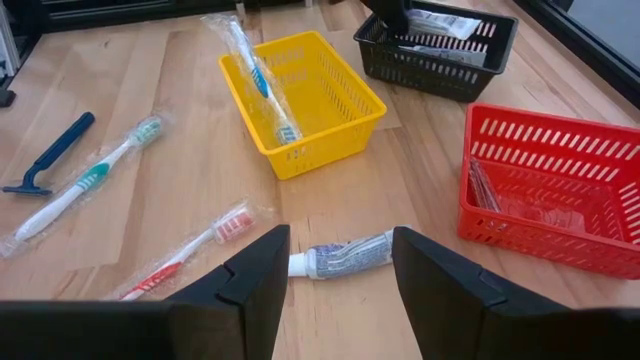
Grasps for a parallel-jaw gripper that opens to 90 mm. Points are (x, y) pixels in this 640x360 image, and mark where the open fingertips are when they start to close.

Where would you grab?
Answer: [[336, 236], [344, 293]]

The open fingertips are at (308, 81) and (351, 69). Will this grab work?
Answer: Yes

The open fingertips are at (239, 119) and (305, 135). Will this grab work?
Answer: No

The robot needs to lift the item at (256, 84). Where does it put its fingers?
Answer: [[228, 118], [293, 97]]

